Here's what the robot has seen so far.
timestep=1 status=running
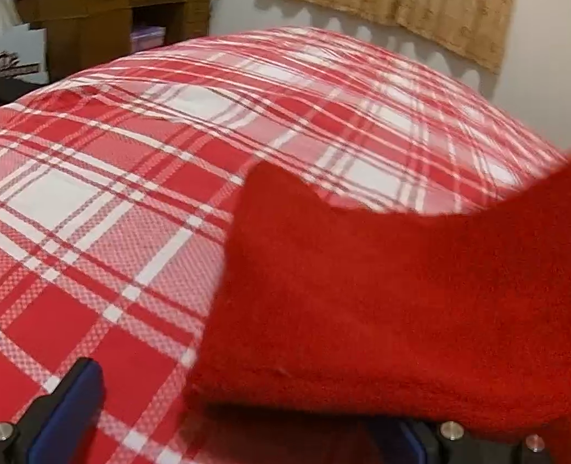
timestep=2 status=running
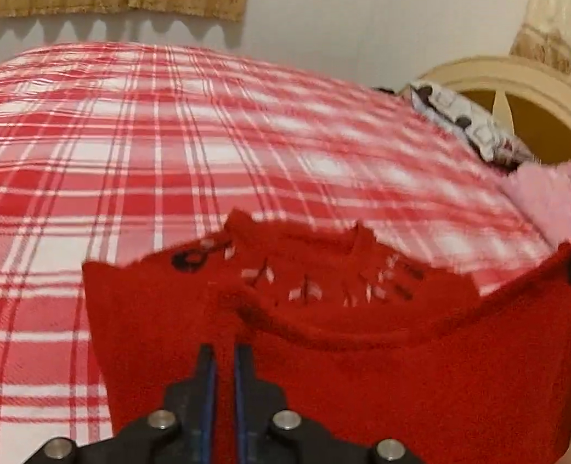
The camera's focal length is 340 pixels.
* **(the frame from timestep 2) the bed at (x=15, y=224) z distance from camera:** 222 millimeters
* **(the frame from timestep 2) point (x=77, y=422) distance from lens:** 136 millimeters
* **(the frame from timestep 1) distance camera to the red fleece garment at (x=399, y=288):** 146 millimeters
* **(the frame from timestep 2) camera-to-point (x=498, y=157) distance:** 1048 millimeters
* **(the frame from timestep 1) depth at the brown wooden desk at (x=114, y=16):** 1172 millimeters
